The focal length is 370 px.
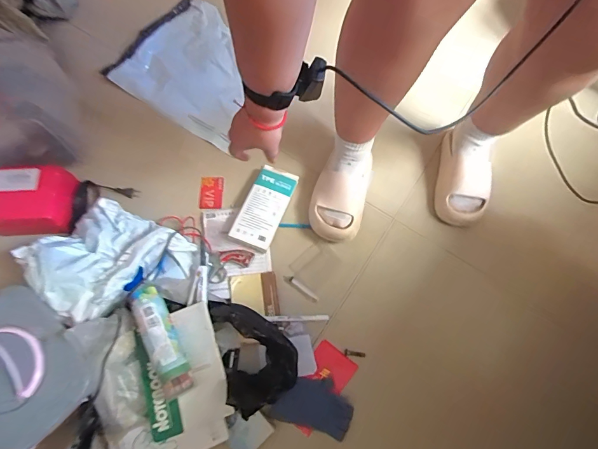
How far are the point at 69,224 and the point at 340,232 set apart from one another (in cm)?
60.1

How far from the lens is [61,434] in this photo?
660mm

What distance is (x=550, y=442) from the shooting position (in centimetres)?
81.4

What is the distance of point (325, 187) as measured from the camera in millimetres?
820

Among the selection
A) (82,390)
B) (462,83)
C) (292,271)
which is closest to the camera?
(82,390)

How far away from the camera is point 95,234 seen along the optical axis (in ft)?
2.357

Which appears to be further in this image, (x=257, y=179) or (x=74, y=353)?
(x=257, y=179)

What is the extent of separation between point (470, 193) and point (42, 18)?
4.013 ft

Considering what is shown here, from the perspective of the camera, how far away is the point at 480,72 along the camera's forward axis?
956mm

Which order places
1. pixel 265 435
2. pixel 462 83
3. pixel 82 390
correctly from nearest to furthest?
pixel 82 390, pixel 265 435, pixel 462 83

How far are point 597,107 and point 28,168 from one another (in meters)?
1.066

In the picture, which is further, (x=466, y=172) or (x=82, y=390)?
(x=466, y=172)

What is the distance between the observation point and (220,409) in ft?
2.126

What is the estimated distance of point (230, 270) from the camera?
2.583 feet

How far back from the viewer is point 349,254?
0.837 meters

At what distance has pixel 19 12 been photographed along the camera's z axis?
93.6 cm

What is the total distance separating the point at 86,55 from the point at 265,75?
0.993 m

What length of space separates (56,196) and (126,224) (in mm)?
194

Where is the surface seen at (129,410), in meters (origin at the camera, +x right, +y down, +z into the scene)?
(-0.298, 0.327, 0.652)

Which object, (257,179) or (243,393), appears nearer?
(243,393)

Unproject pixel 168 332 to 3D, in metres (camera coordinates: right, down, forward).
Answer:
(-0.233, 0.193, 0.664)

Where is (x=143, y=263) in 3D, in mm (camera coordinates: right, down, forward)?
(-301, 76, 721)

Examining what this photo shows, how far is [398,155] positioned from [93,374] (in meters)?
0.807
